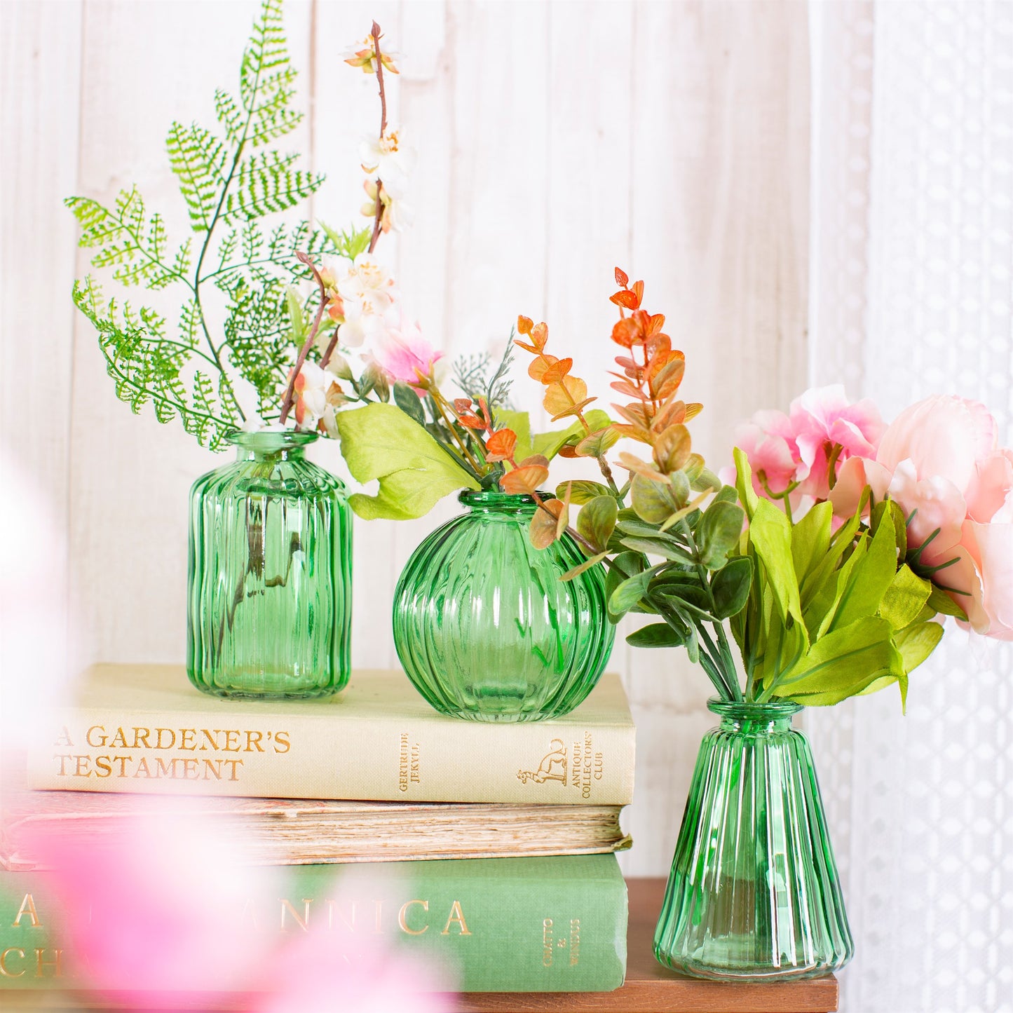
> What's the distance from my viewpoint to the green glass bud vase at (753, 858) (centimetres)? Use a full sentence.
From the lens, the green glass bud vase at (753, 858) is about 57.2 centimetres away.
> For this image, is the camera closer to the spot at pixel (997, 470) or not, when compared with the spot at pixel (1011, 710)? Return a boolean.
True
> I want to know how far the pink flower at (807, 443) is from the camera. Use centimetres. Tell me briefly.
The pink flower at (807, 443) sits 59.3 centimetres from the camera.
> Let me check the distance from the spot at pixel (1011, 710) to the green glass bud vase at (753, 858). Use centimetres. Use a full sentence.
From the spot at pixel (1011, 710) to the green glass bud vase at (753, 858) it is 13.5 centimetres.
